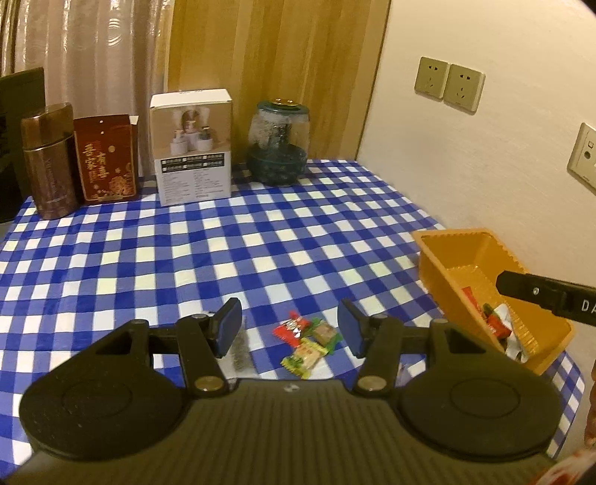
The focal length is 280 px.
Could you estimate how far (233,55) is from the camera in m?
0.47

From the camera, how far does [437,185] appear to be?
539 millimetres

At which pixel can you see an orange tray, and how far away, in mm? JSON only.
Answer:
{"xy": [451, 234], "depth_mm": 393}

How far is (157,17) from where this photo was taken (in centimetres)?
88.2

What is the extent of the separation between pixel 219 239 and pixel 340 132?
46.2cm

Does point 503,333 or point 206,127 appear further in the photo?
point 206,127

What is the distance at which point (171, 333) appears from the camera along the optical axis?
0.289 feet

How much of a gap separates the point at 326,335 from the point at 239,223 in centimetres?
24.1

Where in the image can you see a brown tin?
(50, 160)

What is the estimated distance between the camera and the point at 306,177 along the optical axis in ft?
2.05

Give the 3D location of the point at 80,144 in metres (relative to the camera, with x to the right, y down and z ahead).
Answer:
(-0.354, -0.154, 0.352)

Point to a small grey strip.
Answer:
(238, 344)

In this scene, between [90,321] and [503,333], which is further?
[503,333]

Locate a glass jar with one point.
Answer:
(279,139)

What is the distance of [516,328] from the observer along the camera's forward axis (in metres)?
0.32

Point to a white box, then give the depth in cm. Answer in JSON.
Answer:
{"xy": [191, 147], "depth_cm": 42.1}

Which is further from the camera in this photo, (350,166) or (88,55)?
(88,55)

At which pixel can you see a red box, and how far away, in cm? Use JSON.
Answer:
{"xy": [105, 156], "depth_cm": 38.7}

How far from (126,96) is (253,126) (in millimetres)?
999

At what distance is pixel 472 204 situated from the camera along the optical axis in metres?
0.46

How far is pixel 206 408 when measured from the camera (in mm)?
51

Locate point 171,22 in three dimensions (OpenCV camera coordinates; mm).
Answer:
(-224, -404, 374)

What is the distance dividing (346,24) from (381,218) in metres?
0.46
